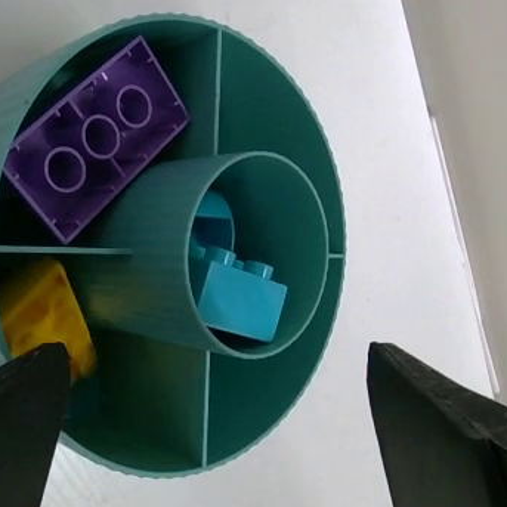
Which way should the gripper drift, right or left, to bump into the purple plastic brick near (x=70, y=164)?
left
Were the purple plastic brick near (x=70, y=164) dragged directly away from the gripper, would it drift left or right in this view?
left
